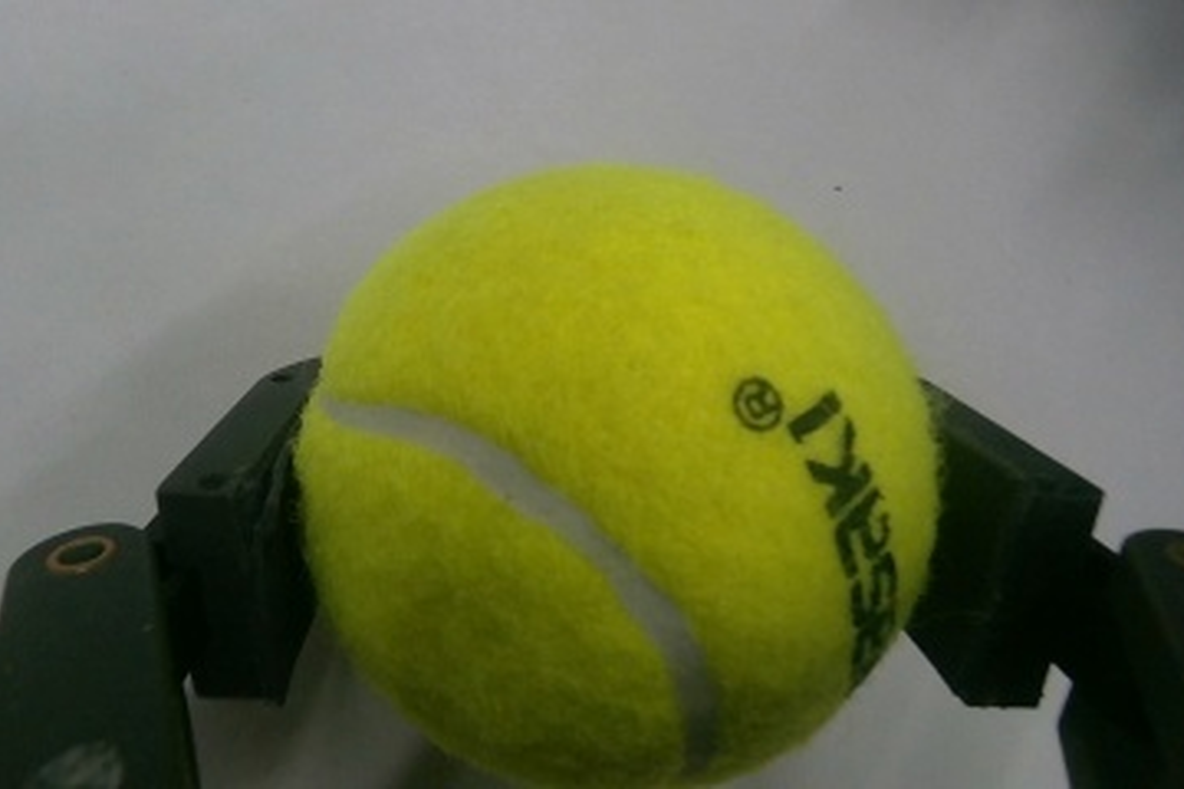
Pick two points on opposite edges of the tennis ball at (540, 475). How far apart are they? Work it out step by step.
True size ≈ 5.1 cm
Opposite edges: (300, 475), (935, 475)
Size in the image = 935 − 300 = 635 px
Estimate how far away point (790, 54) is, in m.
0.167
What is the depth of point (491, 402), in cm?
4.7
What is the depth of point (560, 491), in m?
0.045
